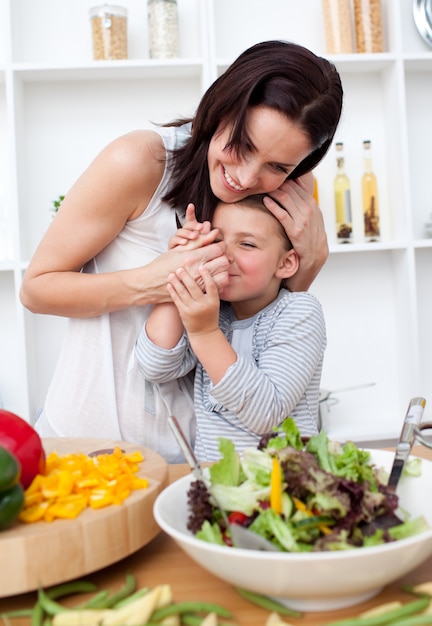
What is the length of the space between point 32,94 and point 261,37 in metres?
0.94

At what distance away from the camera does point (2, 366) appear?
9.22ft

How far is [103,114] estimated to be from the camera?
2801 millimetres

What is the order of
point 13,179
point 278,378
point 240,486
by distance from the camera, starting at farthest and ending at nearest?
1. point 13,179
2. point 278,378
3. point 240,486

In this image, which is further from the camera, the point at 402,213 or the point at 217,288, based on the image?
the point at 402,213

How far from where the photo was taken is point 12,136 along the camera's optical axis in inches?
99.8

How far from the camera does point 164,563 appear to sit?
80cm

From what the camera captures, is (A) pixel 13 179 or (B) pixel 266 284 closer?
(B) pixel 266 284

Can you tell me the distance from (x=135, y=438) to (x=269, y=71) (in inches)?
30.1

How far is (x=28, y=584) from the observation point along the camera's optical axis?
698mm

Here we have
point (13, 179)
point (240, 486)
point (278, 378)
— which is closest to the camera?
point (240, 486)

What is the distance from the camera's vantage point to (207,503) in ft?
2.47

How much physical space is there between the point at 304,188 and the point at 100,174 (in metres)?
0.44

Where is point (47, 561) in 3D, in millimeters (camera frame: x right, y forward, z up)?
(-168, 708, -248)

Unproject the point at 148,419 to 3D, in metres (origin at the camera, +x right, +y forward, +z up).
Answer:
(-0.14, 1.45, -0.22)

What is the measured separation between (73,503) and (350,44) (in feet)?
7.76

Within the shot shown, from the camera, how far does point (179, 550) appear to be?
0.83 metres

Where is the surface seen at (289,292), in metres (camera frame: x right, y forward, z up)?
(0.15, 1.45, 0.04)

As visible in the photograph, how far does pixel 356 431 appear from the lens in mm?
2695

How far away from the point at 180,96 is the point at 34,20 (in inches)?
25.1

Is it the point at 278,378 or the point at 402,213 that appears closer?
the point at 278,378

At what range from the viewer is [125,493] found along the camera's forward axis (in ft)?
2.65

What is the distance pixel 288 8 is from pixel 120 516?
256cm
